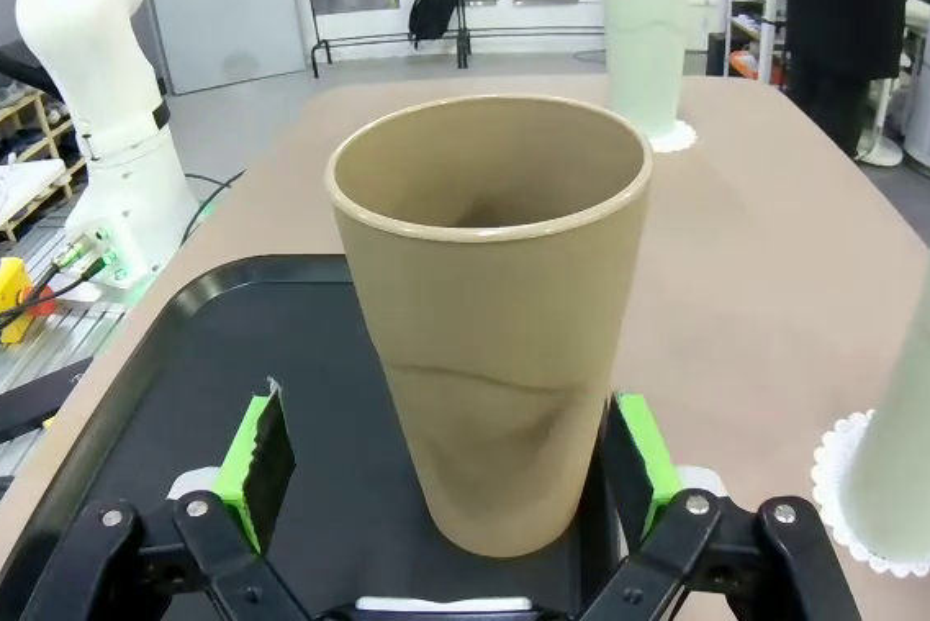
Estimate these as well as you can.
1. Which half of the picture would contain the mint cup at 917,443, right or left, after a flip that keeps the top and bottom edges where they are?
left
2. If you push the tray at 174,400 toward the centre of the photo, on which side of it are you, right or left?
left
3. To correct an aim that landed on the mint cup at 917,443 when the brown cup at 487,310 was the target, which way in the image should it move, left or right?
left
